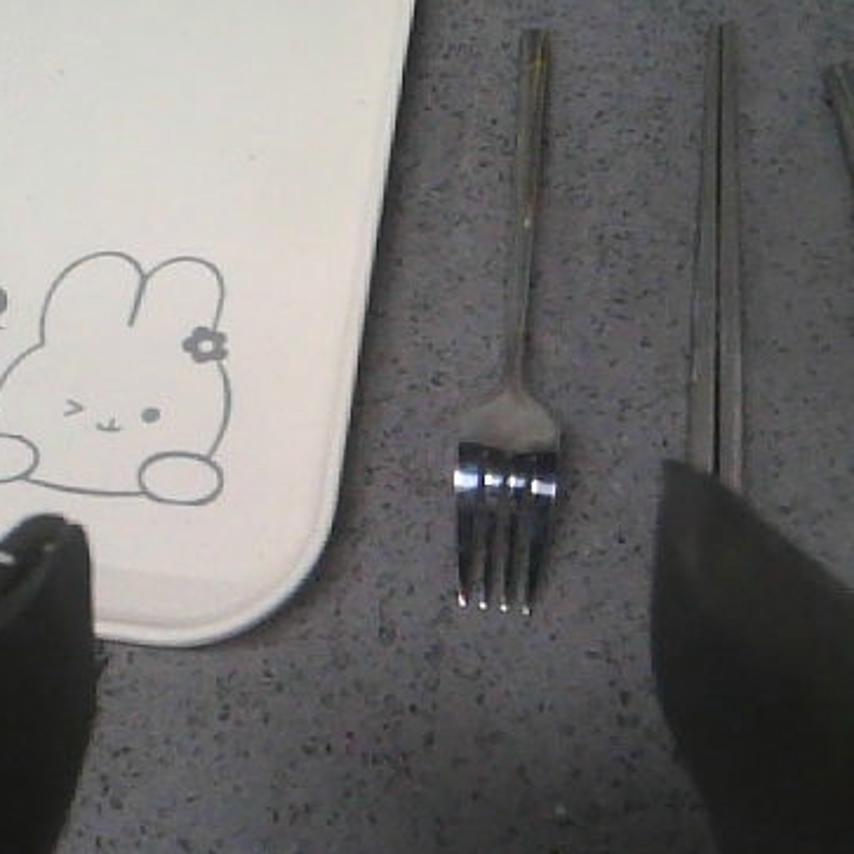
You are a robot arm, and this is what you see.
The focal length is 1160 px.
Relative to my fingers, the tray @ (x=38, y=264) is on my left.
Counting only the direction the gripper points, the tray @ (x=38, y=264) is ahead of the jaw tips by 8 inches.
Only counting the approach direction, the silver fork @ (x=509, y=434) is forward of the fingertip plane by 6 inches.
